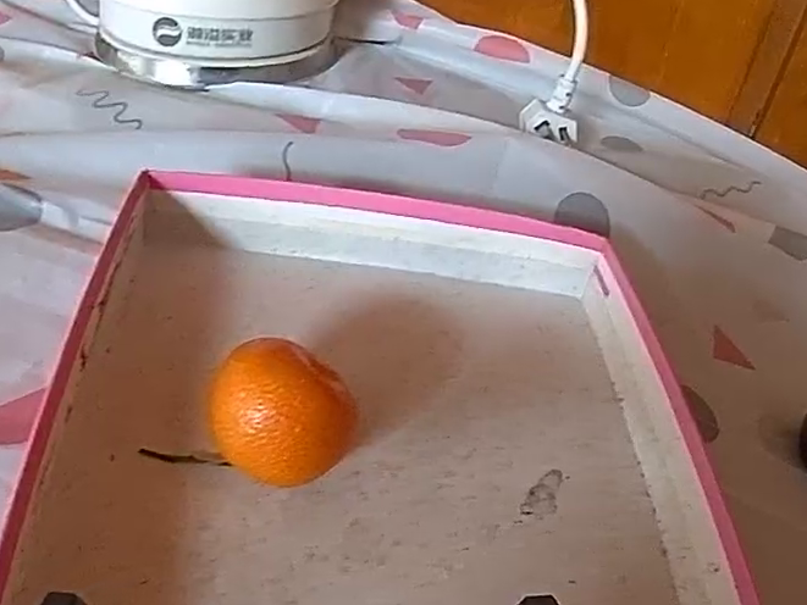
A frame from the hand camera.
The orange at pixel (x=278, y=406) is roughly 0.04 metres across.
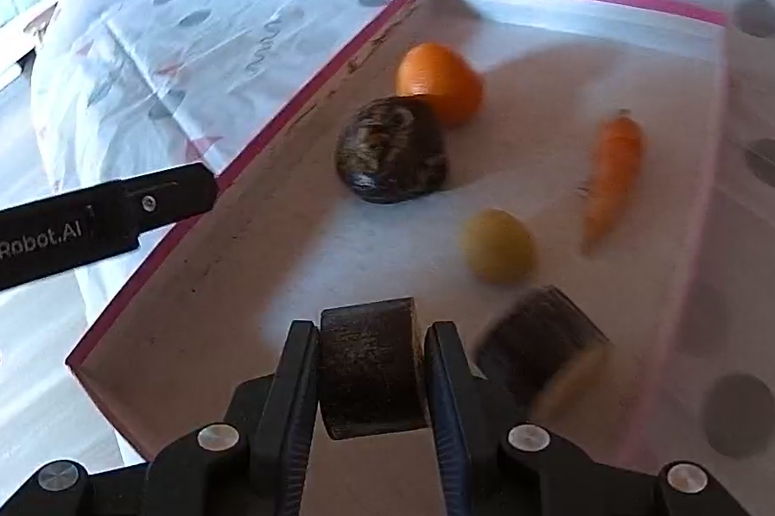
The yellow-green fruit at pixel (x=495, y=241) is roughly 0.02 metres across.
